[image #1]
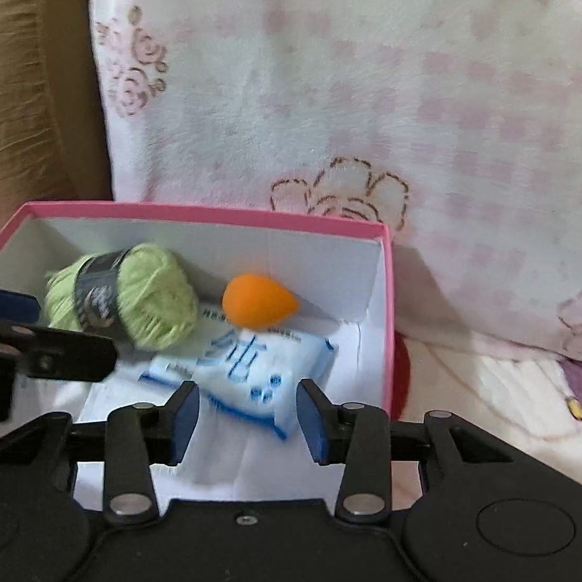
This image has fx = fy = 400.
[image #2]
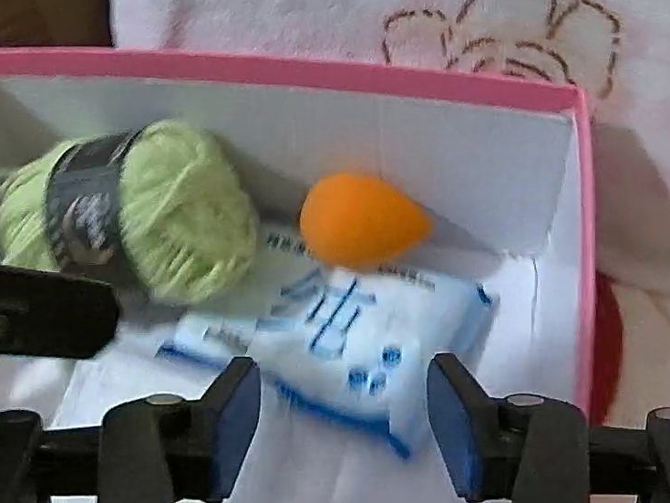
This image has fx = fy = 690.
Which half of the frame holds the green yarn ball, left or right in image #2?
left

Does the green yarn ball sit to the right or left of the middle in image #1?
left

